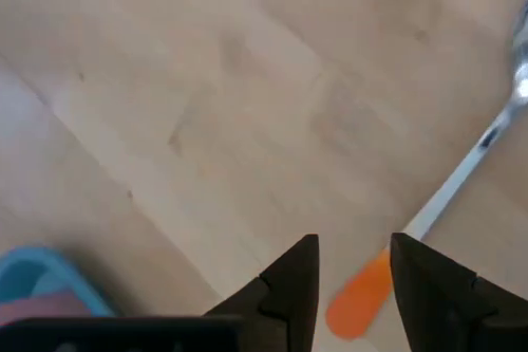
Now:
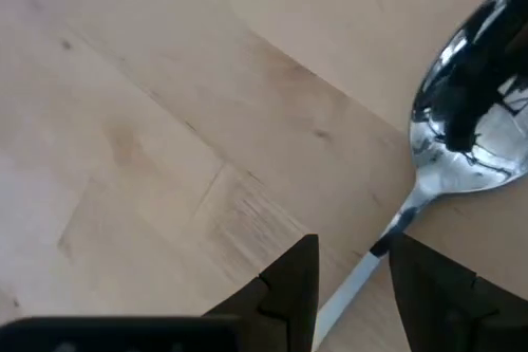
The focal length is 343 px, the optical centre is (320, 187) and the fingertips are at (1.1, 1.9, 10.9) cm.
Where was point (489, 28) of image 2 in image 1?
out of view
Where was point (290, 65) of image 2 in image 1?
out of view
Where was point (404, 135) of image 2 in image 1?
[507, 40]
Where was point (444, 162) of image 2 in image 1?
out of view
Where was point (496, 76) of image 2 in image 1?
out of view
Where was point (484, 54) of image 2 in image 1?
out of view
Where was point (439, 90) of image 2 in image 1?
out of view
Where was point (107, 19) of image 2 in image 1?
out of view
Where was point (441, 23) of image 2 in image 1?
out of view
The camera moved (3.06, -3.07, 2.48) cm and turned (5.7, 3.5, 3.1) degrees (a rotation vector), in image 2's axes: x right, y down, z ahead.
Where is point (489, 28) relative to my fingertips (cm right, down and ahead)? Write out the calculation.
Match in image 1: out of view, so can't triangulate
Estimated depth ≈ 9.1 cm
Right of the camera = (x - centre x) × depth / focal length = (489 - 320) × 9.1 / 343 = 4.5 cm
Down from the camera = (y - centre y) × depth / focal length = (28 - 187) × 9.1 / 343 = -4.2 cm
Offset = (right, down, depth) - fingertips = (4.5, -4.2, 9.1) - (1.1, 1.9, 10.9) = (3.4, -6.1, -1.8) cm
Between the fingers? no
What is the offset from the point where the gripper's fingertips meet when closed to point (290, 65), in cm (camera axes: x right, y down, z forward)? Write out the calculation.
Match in image 1: out of view, so can't triangulate
Estimated depth ≈ 12.7 cm
Right of the camera = (x - centre x) × depth / focal length = (290 - 320) × 12.7 / 343 = -1.1 cm
Down from the camera = (y - centre y) × depth / focal length = (65 - 187) × 12.7 / 343 = -4.5 cm
Offset = (right, down, depth) - fingertips = (-1.1, -4.5, 12.7) - (1.1, 1.9, 10.9) = (-2.2, -6.4, 1.8) cm
Between the fingers? no
